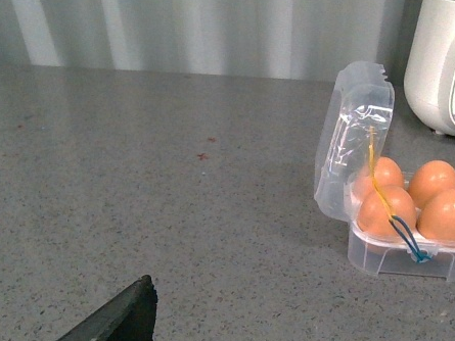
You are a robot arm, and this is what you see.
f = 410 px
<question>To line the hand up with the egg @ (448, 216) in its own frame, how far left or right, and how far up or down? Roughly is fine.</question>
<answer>It's 108mm right and 84mm down.</answer>
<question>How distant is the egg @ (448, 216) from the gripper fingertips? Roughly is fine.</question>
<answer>My estimate: 218mm.</answer>
